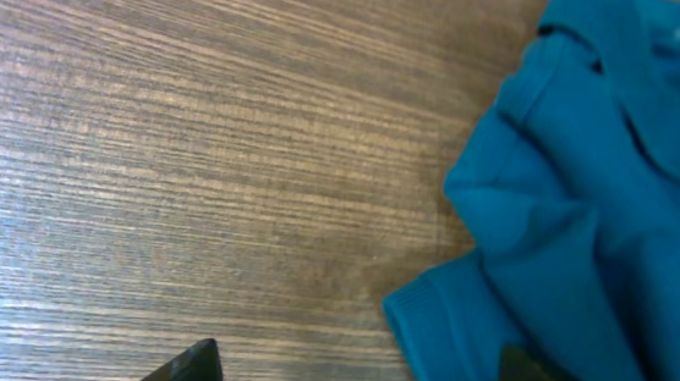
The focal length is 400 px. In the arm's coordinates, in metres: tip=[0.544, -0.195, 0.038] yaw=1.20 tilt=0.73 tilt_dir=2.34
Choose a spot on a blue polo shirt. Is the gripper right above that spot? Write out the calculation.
Blue polo shirt: at (607, 180)
Where the gripper would land: (323, 343)
Gap right in the picture ≈ 0.102 m
Gap up in the picture ≈ 0.061 m
Picture right, in the arm's axes = (cos(yaw), sin(yaw)) = (cos(1.20), sin(1.20)) = (0.362, 0.932)
Picture up, in the arm's axes = (-sin(yaw), cos(yaw)) = (-0.932, 0.362)
Move = gap right × picture right + gap up × picture up = 0.102 × (0.362, 0.932) + 0.061 × (-0.932, 0.362) = (-0.020, 0.117) m
Target = tip + move = (0.544, -0.195) + (-0.020, 0.117) = (0.524, -0.078) m
Distance to move = √((-0.020)² + 0.117²) = 0.119 m
Lined up (within 0.02 m)? 0.119 ≥ 0.02, so no
